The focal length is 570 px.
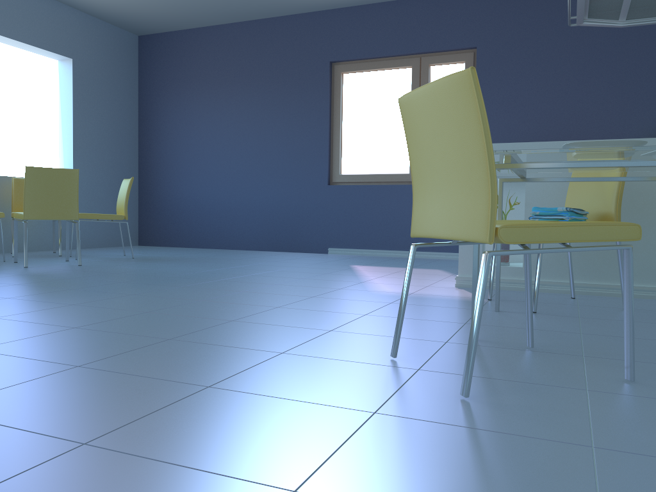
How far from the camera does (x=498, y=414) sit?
3.67ft

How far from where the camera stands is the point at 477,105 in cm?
119

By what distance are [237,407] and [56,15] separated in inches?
230

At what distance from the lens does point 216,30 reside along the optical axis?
6330 mm

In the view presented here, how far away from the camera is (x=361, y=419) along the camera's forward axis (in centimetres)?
108

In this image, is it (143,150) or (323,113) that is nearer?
(323,113)

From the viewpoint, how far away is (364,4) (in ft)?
18.5

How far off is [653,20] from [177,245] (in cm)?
513

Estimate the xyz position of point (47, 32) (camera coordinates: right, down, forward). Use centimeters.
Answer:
(-277, -210, 559)

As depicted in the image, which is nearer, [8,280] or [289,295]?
[289,295]

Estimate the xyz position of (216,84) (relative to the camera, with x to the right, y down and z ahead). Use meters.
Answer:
(-1.25, -1.81, 6.36)

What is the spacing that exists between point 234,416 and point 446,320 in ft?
4.04

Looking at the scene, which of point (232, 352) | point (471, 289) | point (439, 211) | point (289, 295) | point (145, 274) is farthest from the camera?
point (145, 274)

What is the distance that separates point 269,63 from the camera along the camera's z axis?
6.09 meters

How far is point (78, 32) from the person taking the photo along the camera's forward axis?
5.94 meters

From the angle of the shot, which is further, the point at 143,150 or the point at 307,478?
the point at 143,150

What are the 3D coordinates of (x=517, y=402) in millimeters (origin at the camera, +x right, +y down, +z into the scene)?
(397, 328, 1191)

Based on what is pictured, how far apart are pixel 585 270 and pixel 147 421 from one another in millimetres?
2542

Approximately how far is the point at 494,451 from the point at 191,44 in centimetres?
639

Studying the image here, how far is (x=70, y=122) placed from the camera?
19.5 feet

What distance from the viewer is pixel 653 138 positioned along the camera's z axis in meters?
2.81

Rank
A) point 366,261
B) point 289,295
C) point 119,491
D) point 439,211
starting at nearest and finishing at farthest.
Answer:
point 119,491, point 439,211, point 289,295, point 366,261

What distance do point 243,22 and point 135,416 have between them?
584 centimetres
